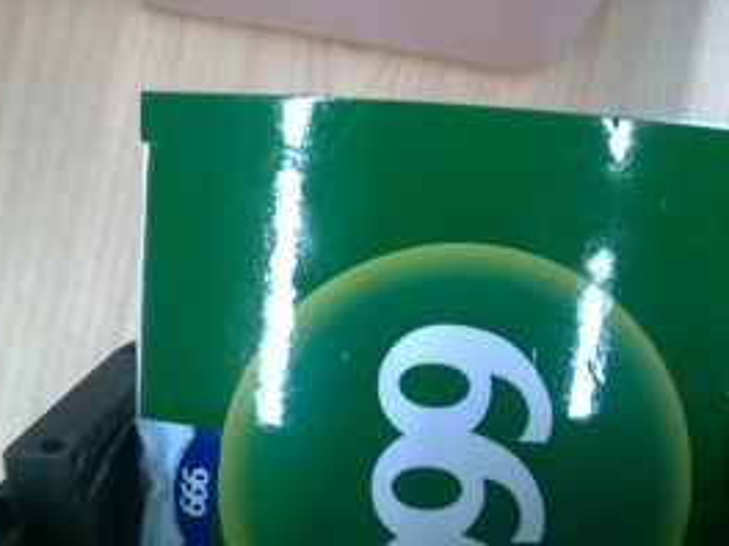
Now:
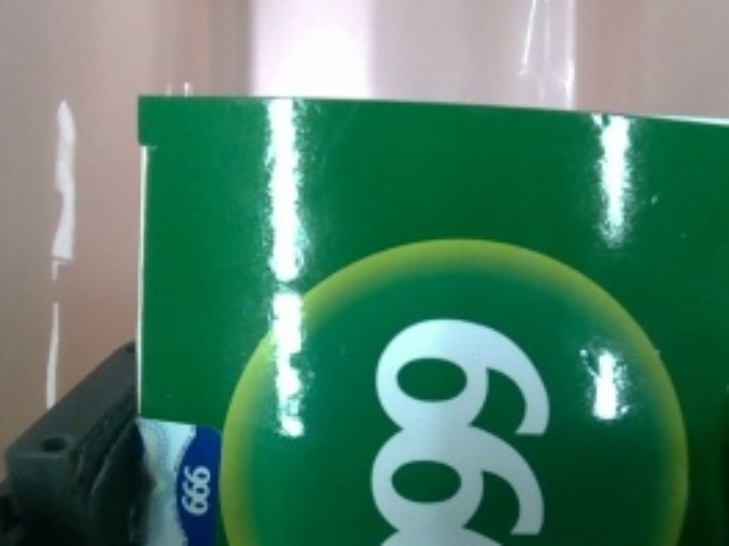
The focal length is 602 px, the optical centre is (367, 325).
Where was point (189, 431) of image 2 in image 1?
moved
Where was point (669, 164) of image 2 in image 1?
moved
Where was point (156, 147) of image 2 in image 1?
moved
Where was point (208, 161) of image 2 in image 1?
moved
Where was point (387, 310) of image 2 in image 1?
moved
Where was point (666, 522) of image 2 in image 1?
moved
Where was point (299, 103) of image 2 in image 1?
moved
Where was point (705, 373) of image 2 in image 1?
moved
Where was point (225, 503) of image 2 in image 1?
moved
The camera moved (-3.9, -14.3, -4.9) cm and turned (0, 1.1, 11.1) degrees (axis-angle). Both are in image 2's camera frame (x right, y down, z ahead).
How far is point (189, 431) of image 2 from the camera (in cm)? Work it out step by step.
Match in image 1: it moved, so can't triangulate
Depth by eye ≈ 7.3 cm
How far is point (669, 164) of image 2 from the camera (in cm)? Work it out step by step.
Match in image 1: it moved, so can't triangulate
Depth by eye ≈ 7.1 cm
